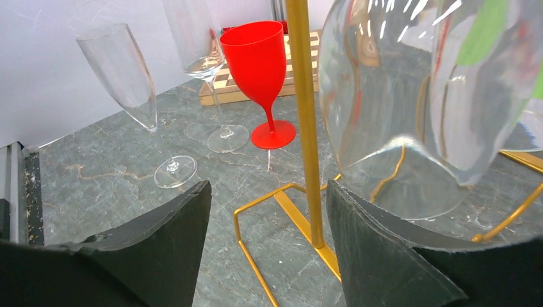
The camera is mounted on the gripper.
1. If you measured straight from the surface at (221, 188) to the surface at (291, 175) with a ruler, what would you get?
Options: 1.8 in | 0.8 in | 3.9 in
3.9 in
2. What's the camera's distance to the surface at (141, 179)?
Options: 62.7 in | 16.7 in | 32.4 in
16.7 in
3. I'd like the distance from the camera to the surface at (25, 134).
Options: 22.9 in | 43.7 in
22.9 in
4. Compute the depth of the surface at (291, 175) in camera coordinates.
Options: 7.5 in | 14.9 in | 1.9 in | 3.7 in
14.9 in
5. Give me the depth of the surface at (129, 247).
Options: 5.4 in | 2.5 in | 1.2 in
2.5 in
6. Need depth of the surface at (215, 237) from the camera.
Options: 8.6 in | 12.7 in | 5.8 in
12.7 in
